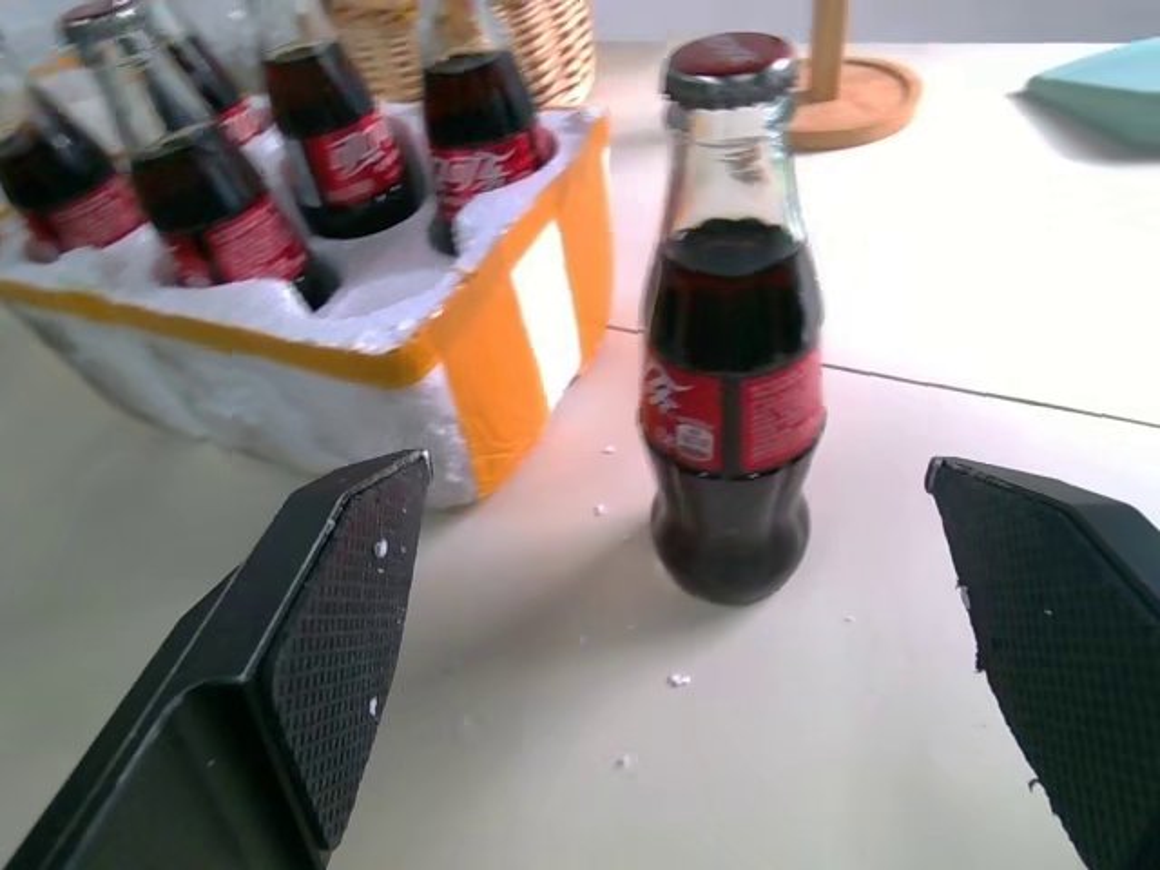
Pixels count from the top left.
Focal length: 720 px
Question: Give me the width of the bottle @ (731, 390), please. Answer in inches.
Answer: Around 1.7 inches.

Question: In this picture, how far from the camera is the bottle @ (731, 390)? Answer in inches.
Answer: Around 7.2 inches.

